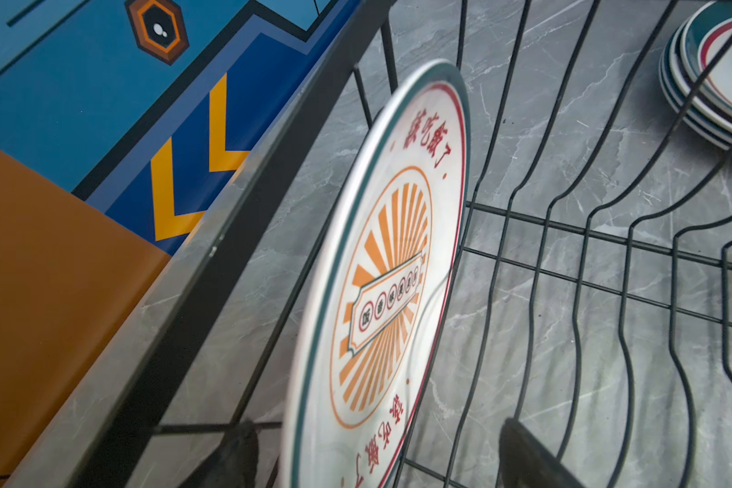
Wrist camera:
1. Looking down the gripper's axis, how far ahead of the tips is the cream plate @ <377, 297> (millimetres)? Just the number.
43
2. My camera shows the cream plate @ <377, 297>; should I move up or down in this frame to point straight at it?
up
